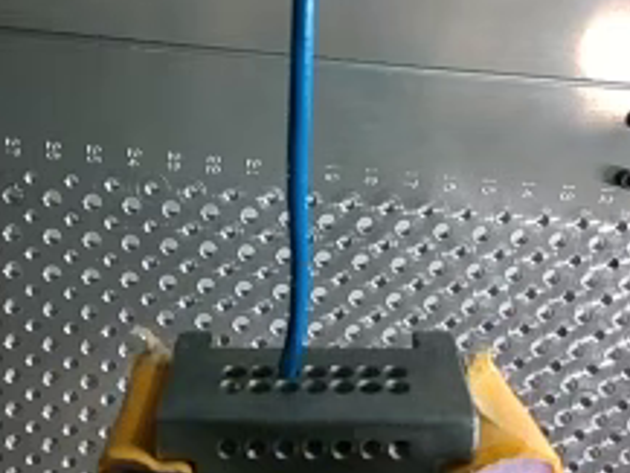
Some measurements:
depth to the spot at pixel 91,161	0.437 m.
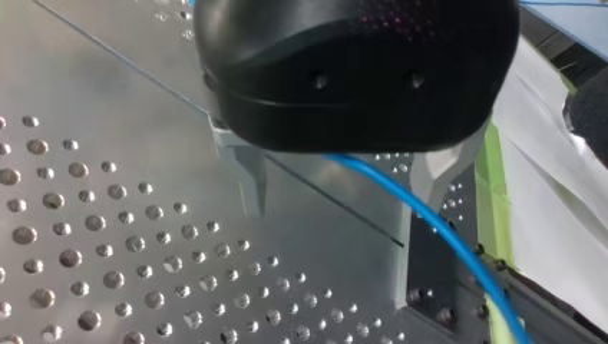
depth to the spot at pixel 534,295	0.415 m.
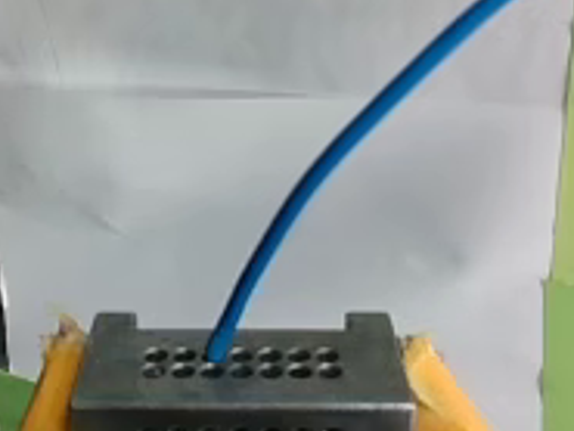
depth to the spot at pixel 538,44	0.268 m.
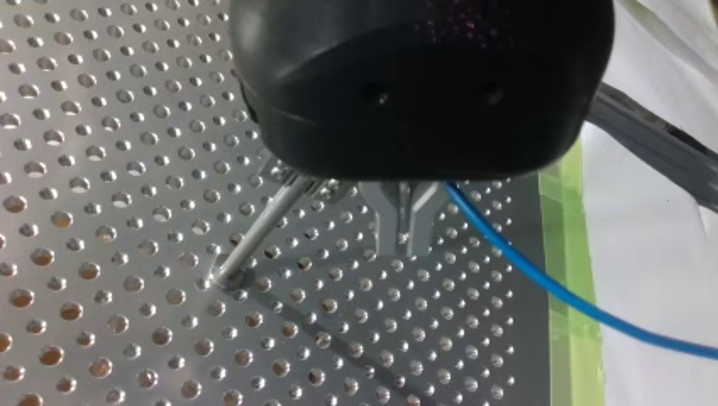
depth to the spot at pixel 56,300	0.229 m.
